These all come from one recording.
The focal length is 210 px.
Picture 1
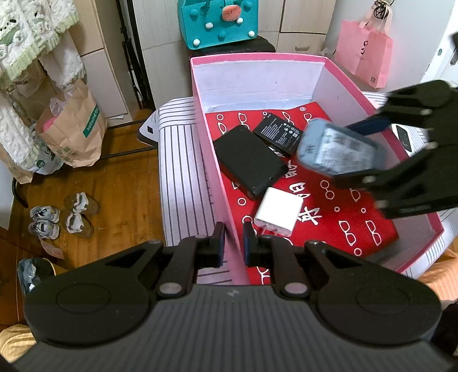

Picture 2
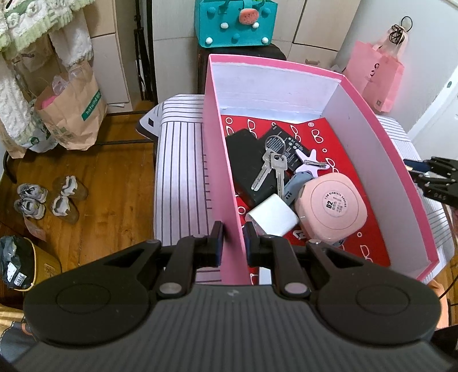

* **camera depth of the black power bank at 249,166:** 25.0 cm
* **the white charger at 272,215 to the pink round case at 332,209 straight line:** 6.4 cm
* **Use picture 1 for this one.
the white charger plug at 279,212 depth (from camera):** 22.1 cm
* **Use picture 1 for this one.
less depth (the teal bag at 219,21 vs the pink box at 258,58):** the pink box
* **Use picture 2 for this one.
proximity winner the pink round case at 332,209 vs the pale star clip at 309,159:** the pink round case
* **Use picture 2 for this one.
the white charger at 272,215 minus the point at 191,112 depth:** -10.4 cm
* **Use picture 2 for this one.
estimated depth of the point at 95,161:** 100.2 cm
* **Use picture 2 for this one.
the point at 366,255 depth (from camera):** 20.8 cm
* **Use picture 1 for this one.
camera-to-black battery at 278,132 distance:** 29.8 cm
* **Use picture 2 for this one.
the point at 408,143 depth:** 41.4 cm
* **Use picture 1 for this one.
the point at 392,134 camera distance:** 19.3 cm
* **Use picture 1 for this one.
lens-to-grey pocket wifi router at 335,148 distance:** 20.1 cm
